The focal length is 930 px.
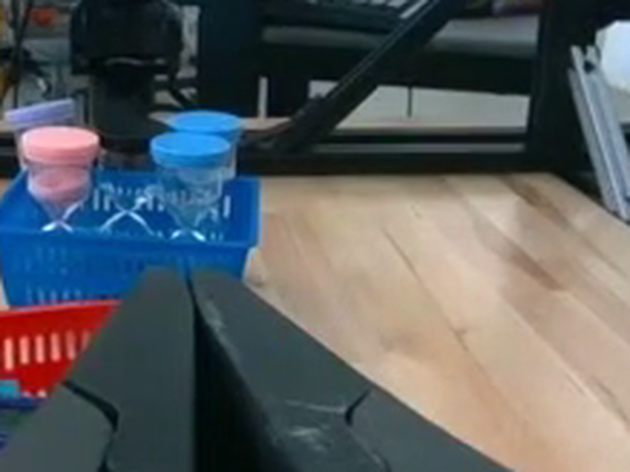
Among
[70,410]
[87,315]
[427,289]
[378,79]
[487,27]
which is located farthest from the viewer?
[487,27]

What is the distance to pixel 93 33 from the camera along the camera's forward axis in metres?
0.657

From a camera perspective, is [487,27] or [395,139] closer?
[395,139]

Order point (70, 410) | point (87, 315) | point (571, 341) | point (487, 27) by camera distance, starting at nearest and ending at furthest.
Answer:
point (70, 410), point (87, 315), point (571, 341), point (487, 27)

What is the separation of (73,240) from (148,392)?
42.5 cm

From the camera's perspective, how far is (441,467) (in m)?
0.067

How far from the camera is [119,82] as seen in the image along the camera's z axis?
2.193 feet

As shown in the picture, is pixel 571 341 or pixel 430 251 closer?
pixel 571 341

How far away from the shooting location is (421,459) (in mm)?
68

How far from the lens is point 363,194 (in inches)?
29.40

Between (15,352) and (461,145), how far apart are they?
1.652 feet

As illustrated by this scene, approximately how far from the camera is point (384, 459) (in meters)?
0.068

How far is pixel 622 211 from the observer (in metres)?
0.741

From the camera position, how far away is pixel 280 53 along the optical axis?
1.053m

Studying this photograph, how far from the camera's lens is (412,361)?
1.681 ft

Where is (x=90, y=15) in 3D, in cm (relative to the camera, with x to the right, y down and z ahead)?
(-16.3, -16.0, 65.5)

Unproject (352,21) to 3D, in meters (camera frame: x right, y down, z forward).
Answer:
(0.038, -0.235, 1.034)

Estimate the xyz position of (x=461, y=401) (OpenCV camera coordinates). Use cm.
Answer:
(6.6, 7.7, 47.8)

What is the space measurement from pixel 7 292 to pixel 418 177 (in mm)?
396

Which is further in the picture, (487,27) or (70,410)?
(487,27)

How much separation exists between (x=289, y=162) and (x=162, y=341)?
2.283 ft

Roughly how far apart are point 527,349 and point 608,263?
0.484ft
